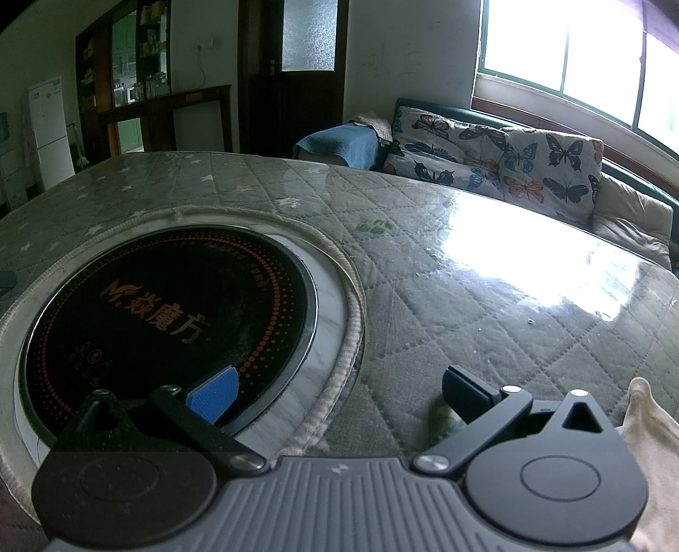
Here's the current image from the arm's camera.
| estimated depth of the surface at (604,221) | 115.5 cm. |
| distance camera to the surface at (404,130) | 149.7 cm. |
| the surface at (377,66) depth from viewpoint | 155.3 cm. |
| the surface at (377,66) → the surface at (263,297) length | 197.5 cm. |
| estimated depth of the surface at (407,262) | 25.4 cm. |
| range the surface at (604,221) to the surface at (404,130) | 117.4 cm. |
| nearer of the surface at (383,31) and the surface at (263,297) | The surface at (263,297). |
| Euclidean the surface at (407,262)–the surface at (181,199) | 28.4 cm. |
